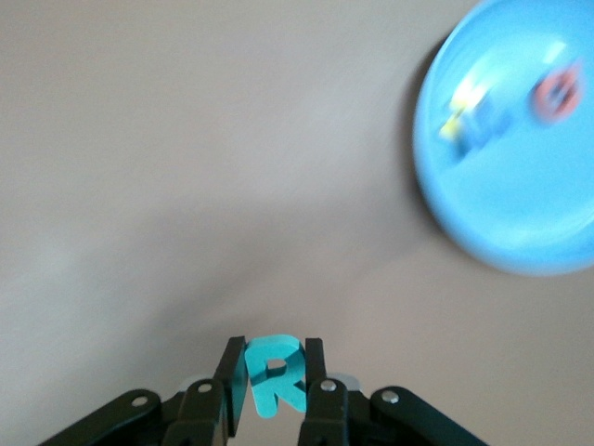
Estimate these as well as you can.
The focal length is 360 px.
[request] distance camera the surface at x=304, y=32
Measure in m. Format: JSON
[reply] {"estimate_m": 0.252}
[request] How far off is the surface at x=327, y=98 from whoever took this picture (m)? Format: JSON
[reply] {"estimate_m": 0.258}
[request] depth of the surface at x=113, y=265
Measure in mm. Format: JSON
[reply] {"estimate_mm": 261}
